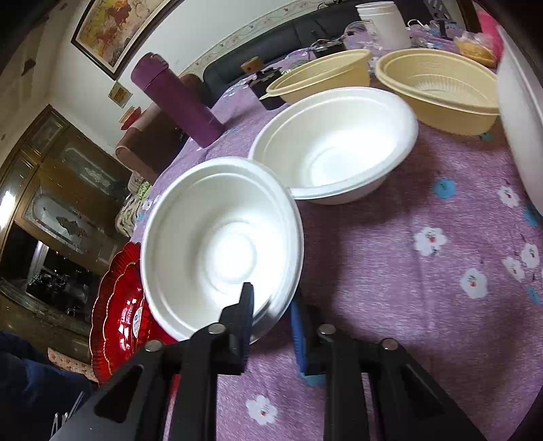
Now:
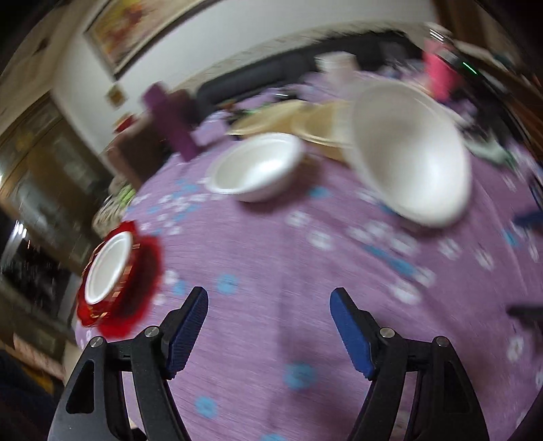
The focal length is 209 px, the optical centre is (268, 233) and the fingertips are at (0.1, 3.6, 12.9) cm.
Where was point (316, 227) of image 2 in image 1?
[465, 259]
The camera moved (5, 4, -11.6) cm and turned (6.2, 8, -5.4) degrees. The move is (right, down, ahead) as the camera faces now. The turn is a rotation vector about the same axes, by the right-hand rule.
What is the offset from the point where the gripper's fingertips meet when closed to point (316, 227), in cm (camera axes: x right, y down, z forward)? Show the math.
Match in image 1: (465, 259)
Lens distortion: too large to triangulate
Depth by eye ~ 20.9 cm
Right of the camera = (x - centre x) * depth / focal length = (316 - 268) * 20.9 / 209 = 4.8 cm
Down from the camera = (y - centre y) * depth / focal length = (227 - 233) * 20.9 / 209 = -0.6 cm
Offset = (right, down, depth) - fingertips = (4.8, -0.6, 20.9) - (0.1, 3.6, 12.9) = (4.7, -4.2, 8.0) cm
Between the fingers? no
